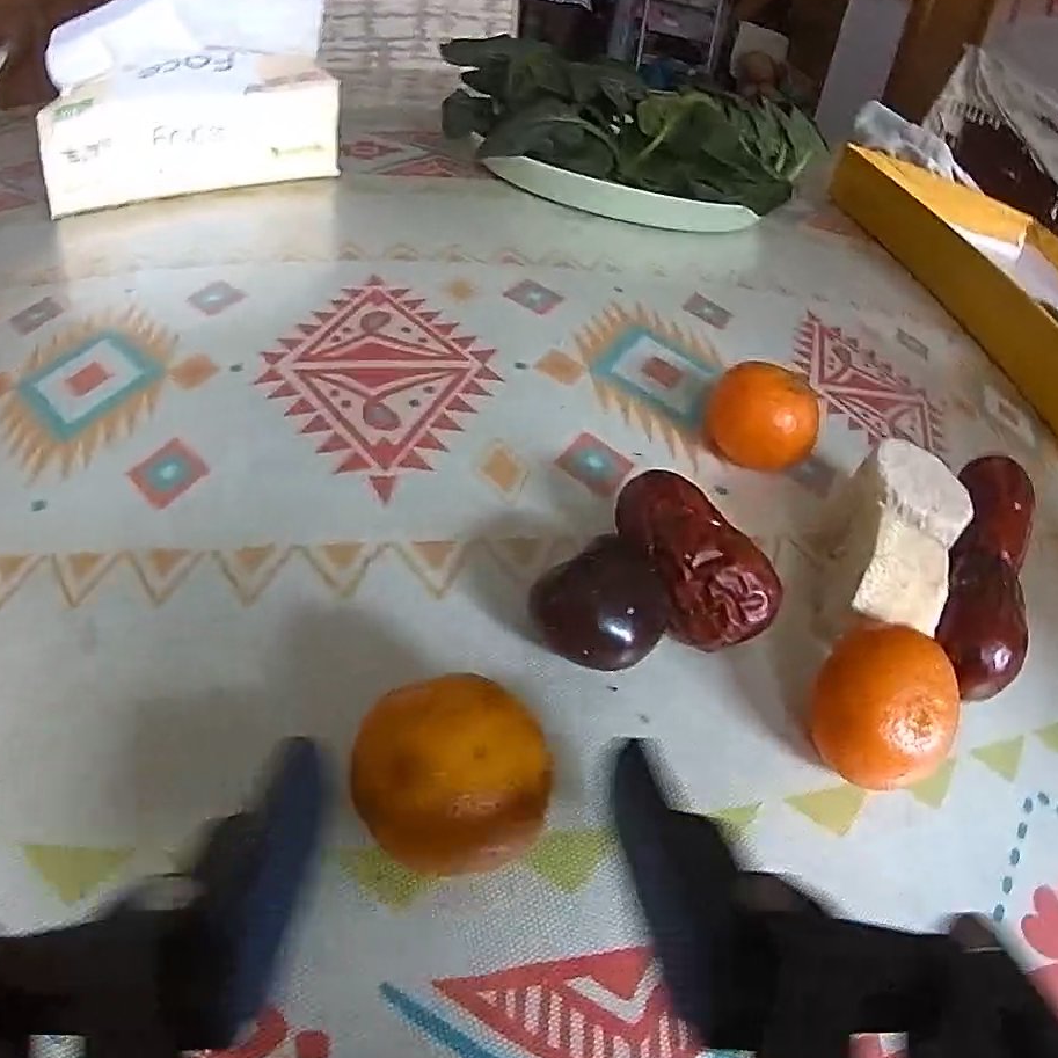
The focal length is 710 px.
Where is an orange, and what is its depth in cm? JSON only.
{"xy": [450, 775], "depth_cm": 10.0}
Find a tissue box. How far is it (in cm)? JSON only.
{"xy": [185, 130], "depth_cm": 25.0}
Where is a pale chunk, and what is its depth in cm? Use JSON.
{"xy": [892, 541], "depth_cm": 13.9}
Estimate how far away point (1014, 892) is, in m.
0.12
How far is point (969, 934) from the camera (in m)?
0.06
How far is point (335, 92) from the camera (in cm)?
26.0
